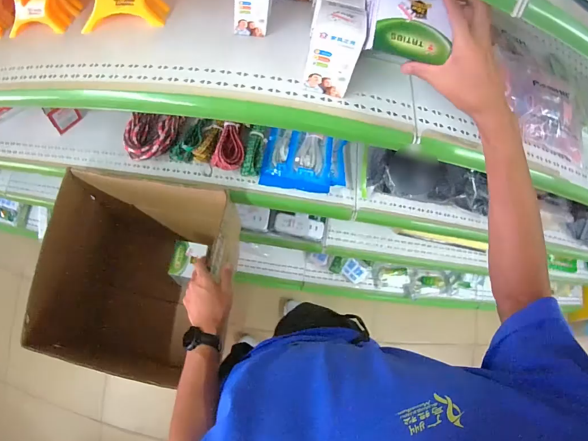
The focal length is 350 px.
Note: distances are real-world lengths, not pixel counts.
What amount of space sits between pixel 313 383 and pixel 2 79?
0.705m

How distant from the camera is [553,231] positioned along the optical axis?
3.011 ft

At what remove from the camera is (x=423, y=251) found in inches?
48.35

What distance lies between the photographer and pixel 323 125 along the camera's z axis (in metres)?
0.477

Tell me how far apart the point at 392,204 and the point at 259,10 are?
54.8cm

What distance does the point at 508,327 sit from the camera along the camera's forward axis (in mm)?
313

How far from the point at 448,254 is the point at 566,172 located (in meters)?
0.745

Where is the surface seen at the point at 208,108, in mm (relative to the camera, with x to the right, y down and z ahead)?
(-119, -158, 460)

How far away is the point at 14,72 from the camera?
43.7 cm

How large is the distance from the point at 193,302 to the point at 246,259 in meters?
0.843

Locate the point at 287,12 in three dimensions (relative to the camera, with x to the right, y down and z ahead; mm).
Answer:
(-8, -377, 552)

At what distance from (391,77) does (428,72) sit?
182mm

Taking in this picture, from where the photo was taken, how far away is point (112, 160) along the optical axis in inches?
30.22

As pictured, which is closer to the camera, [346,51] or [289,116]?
[346,51]

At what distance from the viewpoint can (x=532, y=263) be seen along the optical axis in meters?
0.341

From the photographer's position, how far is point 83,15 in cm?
50.1

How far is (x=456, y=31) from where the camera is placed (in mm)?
314

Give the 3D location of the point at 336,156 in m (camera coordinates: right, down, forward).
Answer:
(0.102, -0.150, 0.809)

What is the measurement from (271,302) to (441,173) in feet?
3.931
